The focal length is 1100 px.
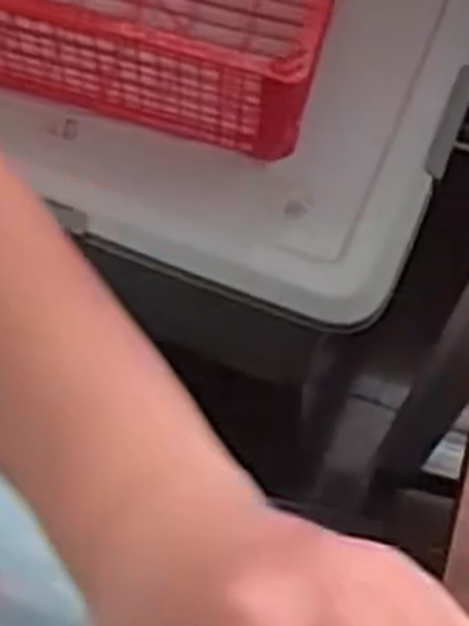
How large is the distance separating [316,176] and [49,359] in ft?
2.055

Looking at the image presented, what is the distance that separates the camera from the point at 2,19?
84.4 centimetres

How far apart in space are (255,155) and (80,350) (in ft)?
2.032

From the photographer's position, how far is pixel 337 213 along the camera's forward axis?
935 millimetres

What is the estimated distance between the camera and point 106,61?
34.19 inches

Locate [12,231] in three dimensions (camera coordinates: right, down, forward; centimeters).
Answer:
(-7.3, -2.7, 36.1)

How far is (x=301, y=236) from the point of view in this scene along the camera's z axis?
36.47 inches

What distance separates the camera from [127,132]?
946 millimetres

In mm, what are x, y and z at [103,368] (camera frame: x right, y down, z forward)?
(-40, 16, 341)

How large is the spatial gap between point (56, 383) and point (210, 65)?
543 millimetres

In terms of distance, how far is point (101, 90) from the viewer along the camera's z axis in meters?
0.916

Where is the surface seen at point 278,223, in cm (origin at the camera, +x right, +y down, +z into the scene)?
(3.7, -7.7, 93.1)

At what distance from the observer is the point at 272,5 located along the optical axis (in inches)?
39.50

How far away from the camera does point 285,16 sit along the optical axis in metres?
1.002

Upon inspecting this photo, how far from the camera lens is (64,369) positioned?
0.345 m
